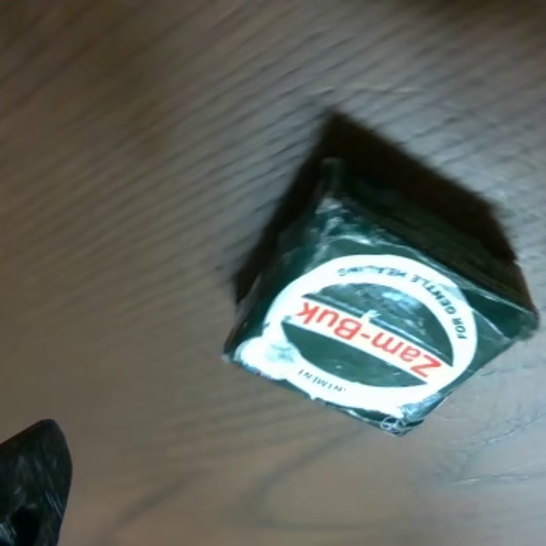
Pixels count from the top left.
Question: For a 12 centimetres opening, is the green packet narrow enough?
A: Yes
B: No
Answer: A: Yes

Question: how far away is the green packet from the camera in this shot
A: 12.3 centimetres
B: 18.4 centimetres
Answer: A: 12.3 centimetres

